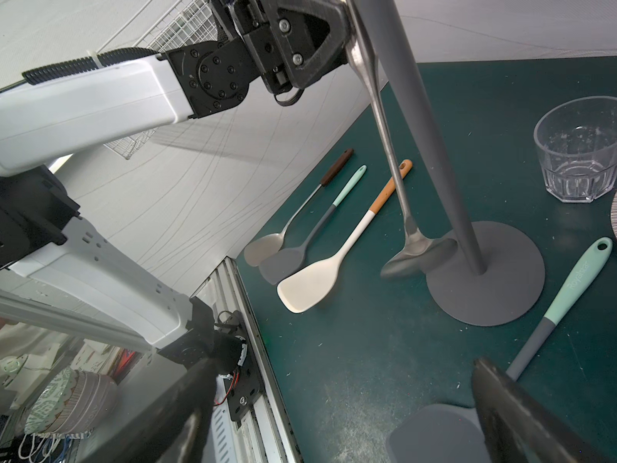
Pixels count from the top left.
[request] The spatula at pixel 304,288: left or right of the hand?
[reply] left
[request] How far is it, along the gripper's heading, from the fingertips to the spatula at pixel 304,288, in cm? Round it.
[reply] 31 centimeters
